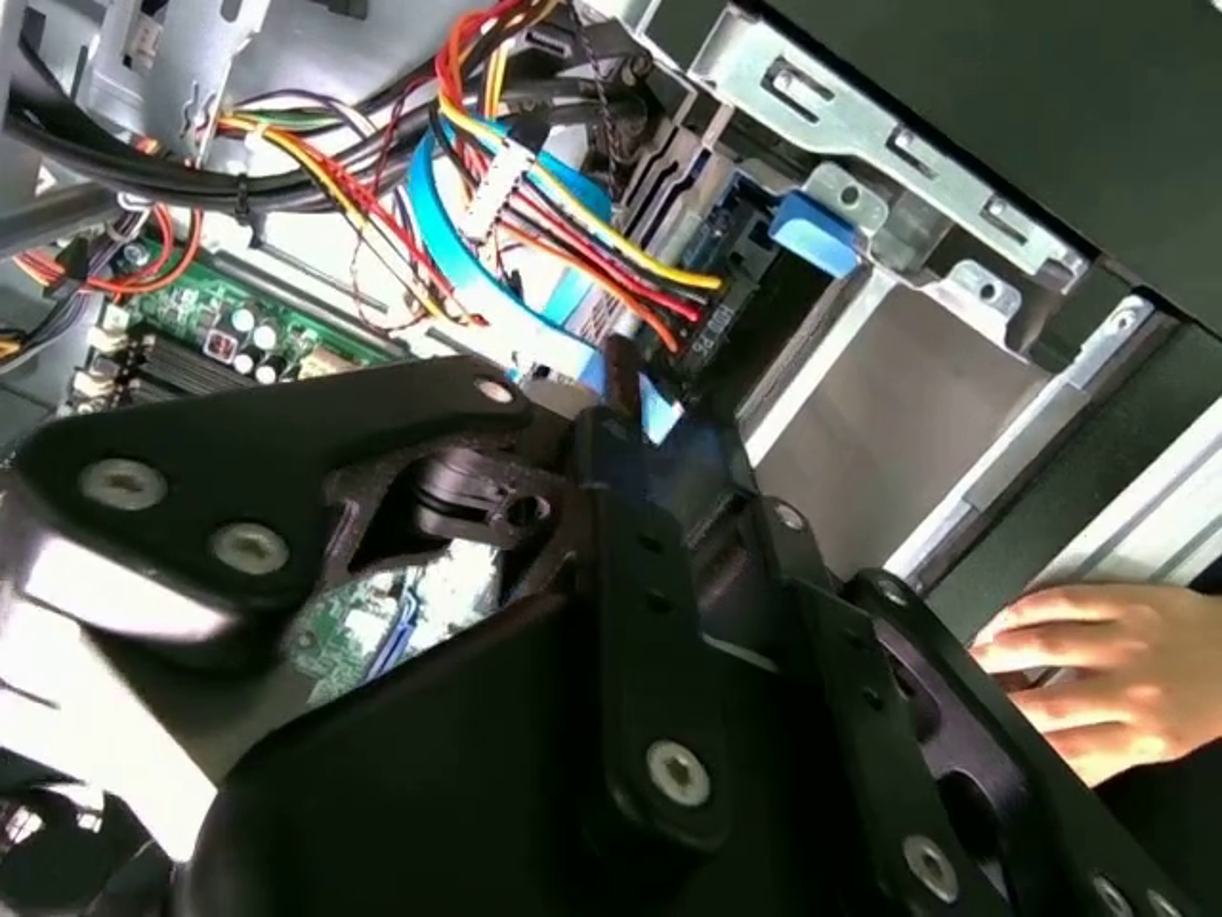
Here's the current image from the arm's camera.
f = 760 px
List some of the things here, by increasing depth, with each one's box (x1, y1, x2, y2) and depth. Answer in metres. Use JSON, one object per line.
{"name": "metal drive bracket", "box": [689, 6, 1088, 292], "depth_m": 0.120}
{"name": "metal drive bracket", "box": [804, 162, 890, 241], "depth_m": 0.139}
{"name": "blue ribbon cable", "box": [409, 132, 682, 441], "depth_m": 0.145}
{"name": "metal drive bracket", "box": [915, 260, 1023, 350], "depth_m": 0.151}
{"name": "metal drive bracket", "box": [886, 296, 1155, 581], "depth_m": 0.152}
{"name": "black cable bundle", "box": [6, 44, 642, 212], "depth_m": 0.180}
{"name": "red and yellow cable", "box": [220, 115, 462, 321], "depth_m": 0.216}
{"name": "metal drive bracket", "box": [78, 0, 271, 159], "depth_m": 0.216}
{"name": "green circuit board", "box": [126, 262, 390, 378], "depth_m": 0.288}
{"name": "green circuit board", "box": [288, 573, 403, 705], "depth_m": 0.370}

